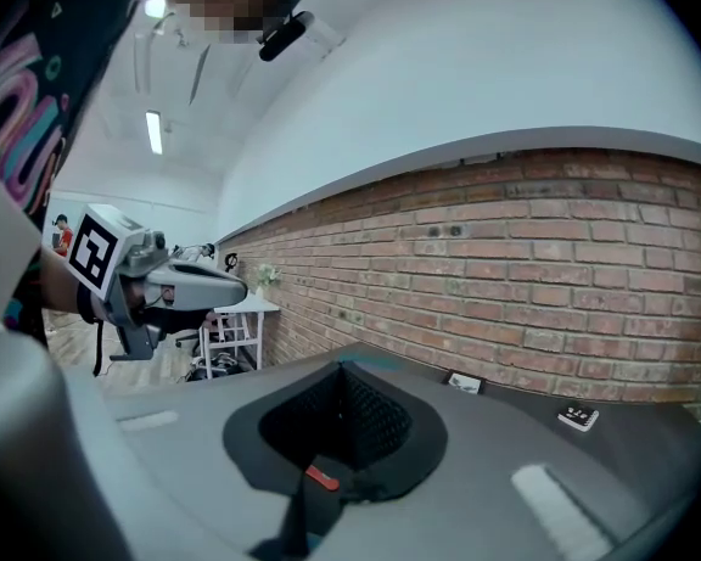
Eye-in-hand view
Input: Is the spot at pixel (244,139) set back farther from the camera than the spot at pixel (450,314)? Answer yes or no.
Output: Yes.
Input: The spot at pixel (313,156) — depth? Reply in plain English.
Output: Estimated at 82.4 centimeters.
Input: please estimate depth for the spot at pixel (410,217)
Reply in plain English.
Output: Around 62.3 centimeters.
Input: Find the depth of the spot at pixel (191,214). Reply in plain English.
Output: 282.2 centimeters from the camera.
